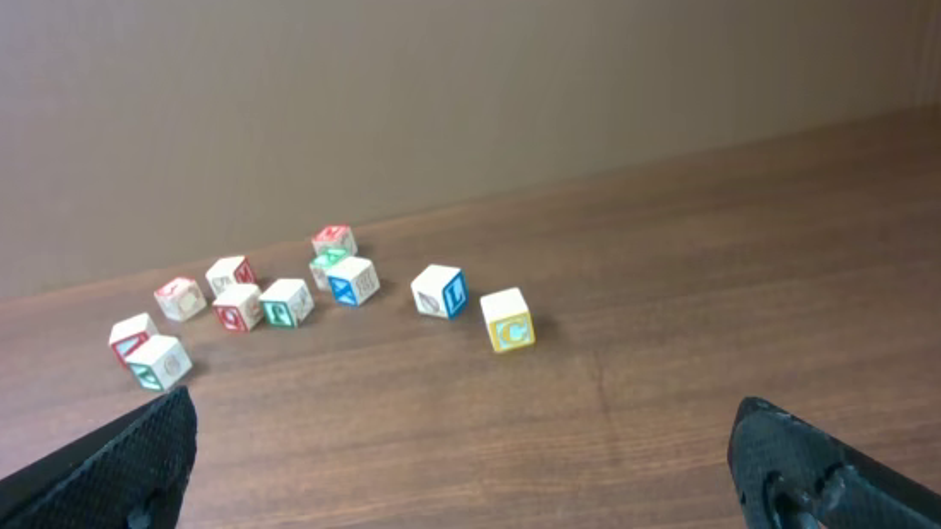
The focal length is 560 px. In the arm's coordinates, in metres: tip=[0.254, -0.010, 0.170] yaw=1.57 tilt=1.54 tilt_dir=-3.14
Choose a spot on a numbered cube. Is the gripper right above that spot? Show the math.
Numbered cube: at (505, 307)
Where the gripper would land: below the image
Gap right in the image ≈ -0.003 m
Gap up in the image ≈ 0.252 m
Image right, in the arm's axes = (cos(yaw), sin(yaw)) = (cos(1.57), sin(1.57)) = (0.001, 1.000)
Image up, in the arm's axes = (-sin(yaw), cos(yaw)) = (-1.000, 0.001)
Move = gap right × image right + gap up × image up = -0.003 × (0.001, 1.000) + 0.252 × (-1.000, 0.001) = (-0.252, -0.003) m
Goal = tip + move = (0.254, -0.010) + (-0.252, -0.003) = (0.002, -0.013) m
Distance to move = √((-0.252)² + (-0.003)²) = 0.252 m
Lined up (within 0.02 m)? 0.252 ≥ 0.02, so no
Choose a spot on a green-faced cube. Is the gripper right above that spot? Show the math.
Green-faced cube: at (288, 298)
Where the gripper would land: below the image
Gap right in the image ≈ -0.185 m
Gap up in the image ≈ 0.322 m
Image right, in the arm's axes = (cos(yaw), sin(yaw)) = (cos(1.57), sin(1.57)) = (0.001, 1.000)
Image up, in the arm's axes = (-sin(yaw), cos(yaw)) = (-1.000, 0.001)
Move = gap right × image right + gap up × image up = -0.185 × (0.001, 1.000) + 0.322 × (-1.000, 0.001) = (-0.322, -0.185) m
Goal = tip + move = (0.254, -0.010) + (-0.322, -0.185) = (-0.068, -0.195) m
Distance to move = √((-0.322)² + (-0.185)²) = 0.371 m
Lined up (within 0.02 m)? 0.371 ≥ 0.02, so no
